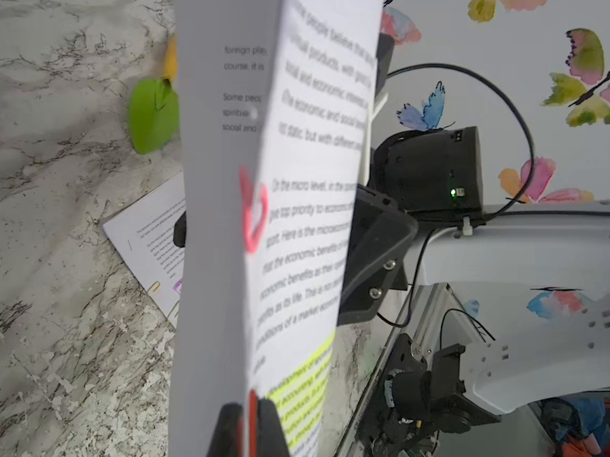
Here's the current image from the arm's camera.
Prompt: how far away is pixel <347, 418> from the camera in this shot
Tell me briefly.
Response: Roughly 53.5 cm.

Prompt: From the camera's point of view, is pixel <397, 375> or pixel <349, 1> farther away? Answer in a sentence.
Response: The more distant is pixel <397, 375>.

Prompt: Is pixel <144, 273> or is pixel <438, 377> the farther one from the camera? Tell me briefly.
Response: Pixel <438, 377>.

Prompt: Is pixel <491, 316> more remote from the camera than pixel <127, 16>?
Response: Yes

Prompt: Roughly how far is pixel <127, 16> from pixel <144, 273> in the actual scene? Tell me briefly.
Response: About 37.6 cm, straight-line.

